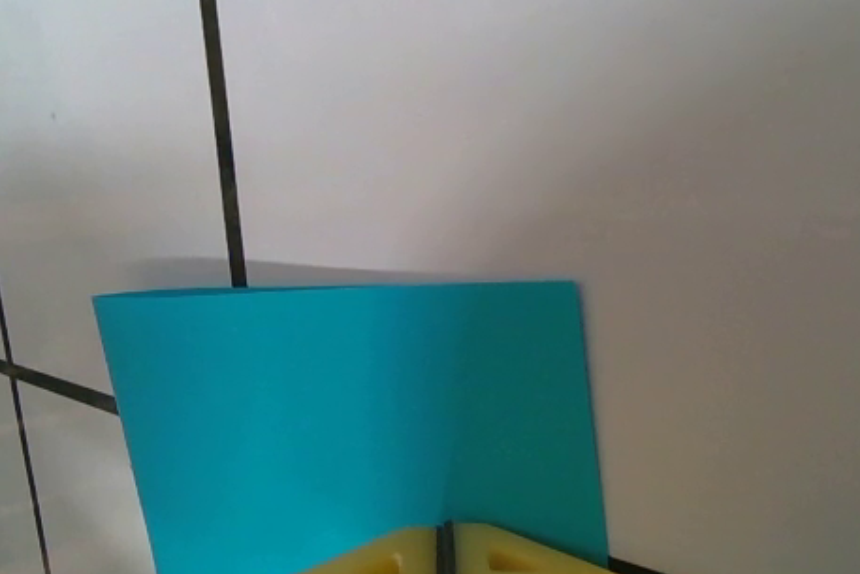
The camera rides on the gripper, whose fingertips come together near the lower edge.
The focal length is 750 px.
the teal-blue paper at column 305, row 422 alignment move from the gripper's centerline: Left 2 cm, up 1 cm
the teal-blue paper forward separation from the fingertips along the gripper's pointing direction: 2 cm
